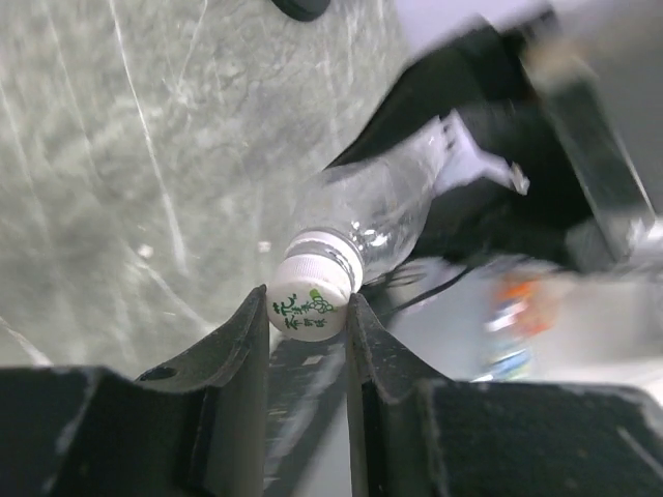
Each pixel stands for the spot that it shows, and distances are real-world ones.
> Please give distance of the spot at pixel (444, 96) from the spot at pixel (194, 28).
about 0.258 metres
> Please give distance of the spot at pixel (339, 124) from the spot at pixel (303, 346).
about 0.395 metres
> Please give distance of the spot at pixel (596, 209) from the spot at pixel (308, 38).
about 0.377 metres
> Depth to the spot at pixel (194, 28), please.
about 0.311 metres
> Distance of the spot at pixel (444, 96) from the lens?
about 0.133 metres
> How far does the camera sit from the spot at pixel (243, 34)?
about 0.350 metres
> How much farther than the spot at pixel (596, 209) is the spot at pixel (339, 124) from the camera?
about 0.329 metres
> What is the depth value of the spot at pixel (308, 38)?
about 0.419 metres
